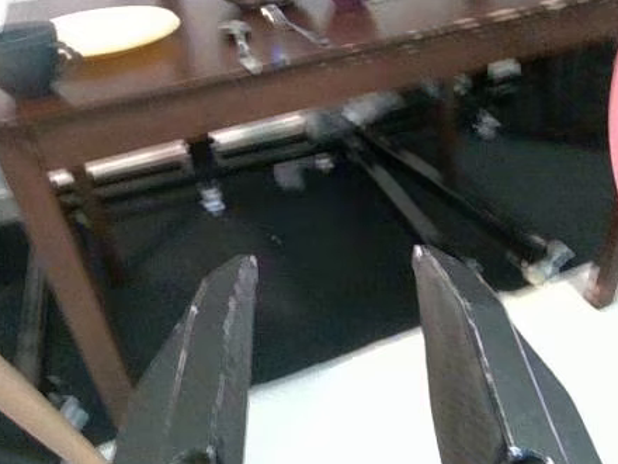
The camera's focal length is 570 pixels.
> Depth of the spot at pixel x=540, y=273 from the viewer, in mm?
About 1197 millimetres
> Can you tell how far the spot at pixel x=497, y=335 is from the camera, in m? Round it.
About 0.08 metres
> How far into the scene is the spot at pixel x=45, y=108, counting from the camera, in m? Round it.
About 0.58 metres
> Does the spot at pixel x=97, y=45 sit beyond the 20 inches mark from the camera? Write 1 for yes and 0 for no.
1
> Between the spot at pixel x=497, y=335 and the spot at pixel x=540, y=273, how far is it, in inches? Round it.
About 47 inches
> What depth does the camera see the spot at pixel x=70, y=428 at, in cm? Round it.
About 78 centimetres
